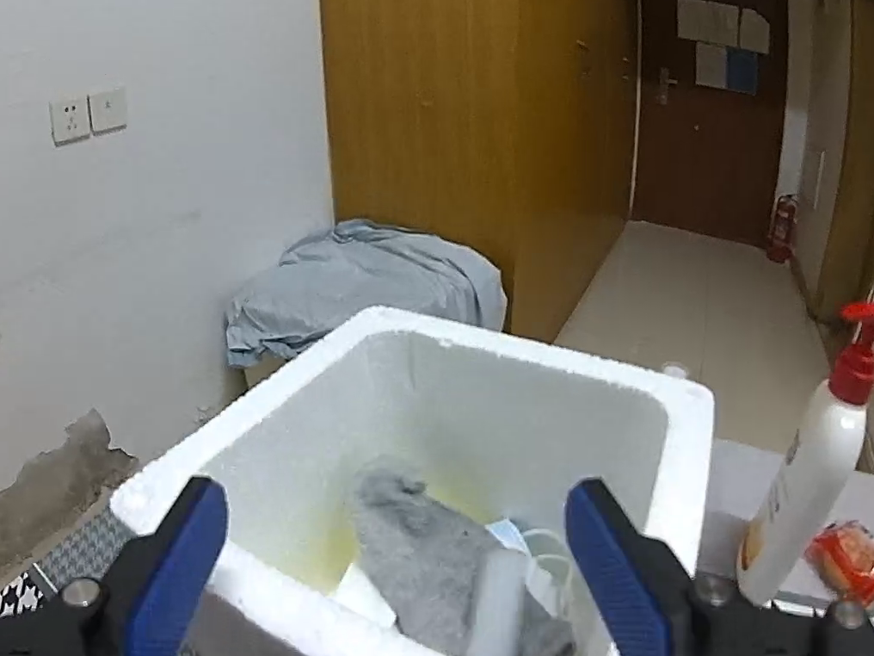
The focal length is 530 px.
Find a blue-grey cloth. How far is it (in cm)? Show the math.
Location: (368, 292)
Endpoints: (229, 304), (494, 265)
Size in pixels = √((494 - 229)² + (304 - 265)²) = 268 px
True size ≈ 69.1 cm
Depth = focal length · true size / size in pixels = 530 · 69.1 / 268 = 136.7 cm
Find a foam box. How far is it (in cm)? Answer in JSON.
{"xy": [687, 399], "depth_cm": 19.7}
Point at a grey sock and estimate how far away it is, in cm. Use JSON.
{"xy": [438, 558], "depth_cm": 24.5}
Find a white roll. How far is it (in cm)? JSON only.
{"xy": [501, 604], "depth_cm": 22.5}
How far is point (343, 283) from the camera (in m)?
1.309
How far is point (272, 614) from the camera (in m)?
0.123
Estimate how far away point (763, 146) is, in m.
2.707
